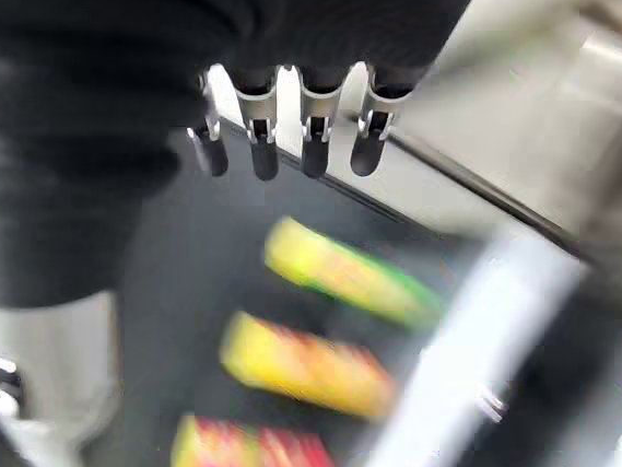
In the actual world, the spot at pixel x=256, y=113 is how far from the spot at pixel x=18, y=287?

about 12.6cm

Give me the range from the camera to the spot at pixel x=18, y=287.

about 6.7cm

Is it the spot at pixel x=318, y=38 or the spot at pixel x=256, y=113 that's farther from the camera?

the spot at pixel x=256, y=113

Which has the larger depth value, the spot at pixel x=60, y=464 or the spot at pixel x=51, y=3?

the spot at pixel x=60, y=464

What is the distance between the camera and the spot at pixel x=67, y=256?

about 6.7cm

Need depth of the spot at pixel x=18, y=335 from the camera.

about 7.5cm

